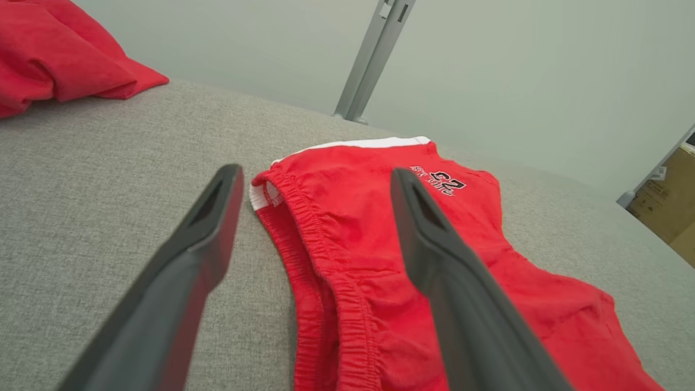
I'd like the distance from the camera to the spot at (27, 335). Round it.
15 cm
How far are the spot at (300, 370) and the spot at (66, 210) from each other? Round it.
16 cm
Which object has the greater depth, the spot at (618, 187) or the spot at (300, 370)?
the spot at (618, 187)
